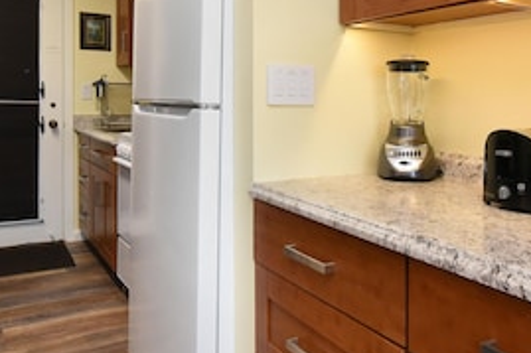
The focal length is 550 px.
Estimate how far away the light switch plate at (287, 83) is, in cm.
160.5
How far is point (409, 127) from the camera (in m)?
1.630
